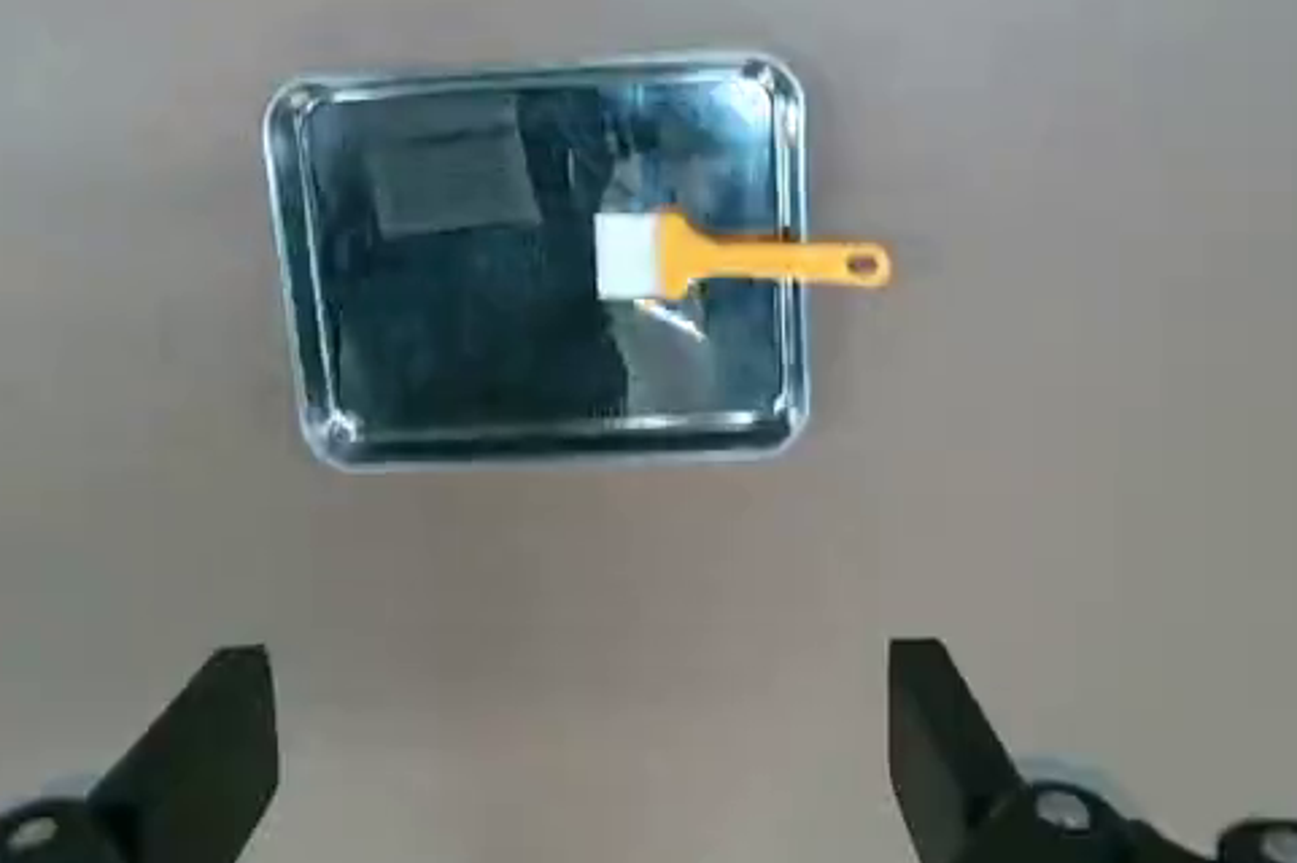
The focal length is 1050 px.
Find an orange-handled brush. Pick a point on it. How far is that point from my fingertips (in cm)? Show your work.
Where the fingertips would meet: at (591, 647), depth ≈ 15.6 cm
Orange-handled brush: at (740, 257), depth ≈ 52.2 cm
Forward = object depth - fingertip depth = 52.2 - 15.6 = 36.6 cm
Right of the fingertips ≈ 5.4 cm
Down from the fingertips ≈ -6.7 cm
Straight-line distance = sqrt(forward^2 + right^2 + down^2) = sqrt(36.6^2 + 5.4^2 + (-6.7)^2) = 37.6 cm
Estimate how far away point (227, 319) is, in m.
0.559
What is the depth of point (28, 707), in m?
0.617
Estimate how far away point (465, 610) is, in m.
0.590
